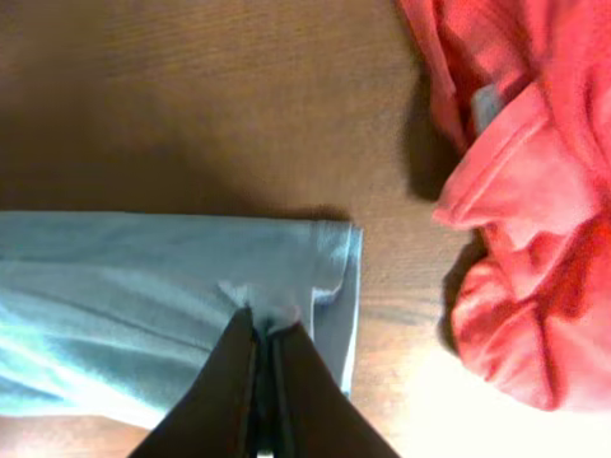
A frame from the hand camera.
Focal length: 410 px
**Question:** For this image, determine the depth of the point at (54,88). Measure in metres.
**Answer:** 0.255 m

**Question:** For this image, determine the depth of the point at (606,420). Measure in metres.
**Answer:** 0.272 m

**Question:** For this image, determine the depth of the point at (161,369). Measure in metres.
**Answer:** 0.258 m

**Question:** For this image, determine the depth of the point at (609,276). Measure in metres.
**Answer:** 0.223 m

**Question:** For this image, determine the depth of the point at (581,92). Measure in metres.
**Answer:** 0.193 m

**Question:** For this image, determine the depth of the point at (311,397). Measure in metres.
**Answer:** 0.063 m

